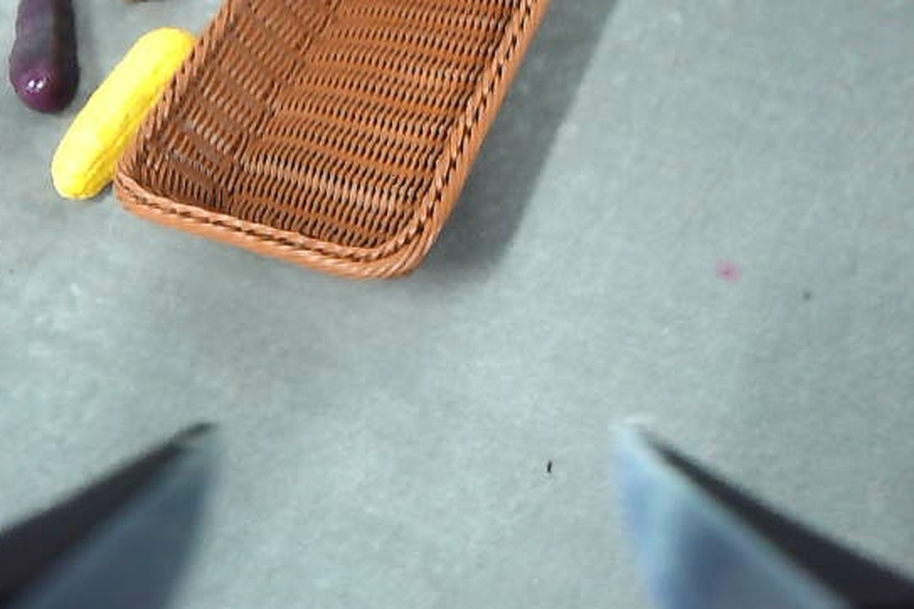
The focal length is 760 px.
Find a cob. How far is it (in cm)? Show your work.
Position in the image: (118, 113)
Edges: (63, 197), (168, 27)
Span in pixels = √((168 - 63)² + (197 - 27)²) = 200 px
Real span ≈ 12.9 cm
Distance from the camera = focal length × real span / span in pixels = 760 × 12.9 / 200 = 49.0 cm
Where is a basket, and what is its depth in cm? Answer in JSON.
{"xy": [460, 127], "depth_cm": 37.2}
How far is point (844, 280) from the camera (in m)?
0.36
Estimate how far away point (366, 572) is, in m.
0.35
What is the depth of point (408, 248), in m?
0.35
